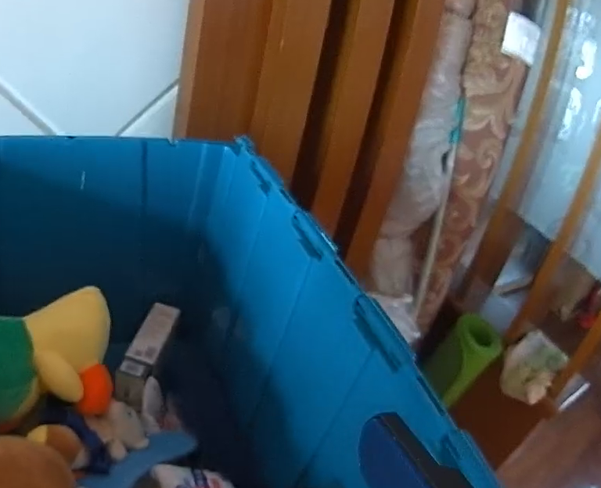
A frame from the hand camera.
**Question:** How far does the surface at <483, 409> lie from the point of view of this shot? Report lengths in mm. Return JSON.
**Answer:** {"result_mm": 1310}

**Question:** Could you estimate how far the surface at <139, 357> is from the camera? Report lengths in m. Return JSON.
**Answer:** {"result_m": 0.510}

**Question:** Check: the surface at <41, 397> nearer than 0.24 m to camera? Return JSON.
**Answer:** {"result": false}

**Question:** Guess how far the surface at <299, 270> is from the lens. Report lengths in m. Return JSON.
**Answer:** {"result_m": 0.388}

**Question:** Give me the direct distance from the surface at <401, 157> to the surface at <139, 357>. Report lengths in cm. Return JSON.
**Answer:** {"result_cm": 68.5}

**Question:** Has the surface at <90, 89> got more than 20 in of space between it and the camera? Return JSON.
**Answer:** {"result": true}

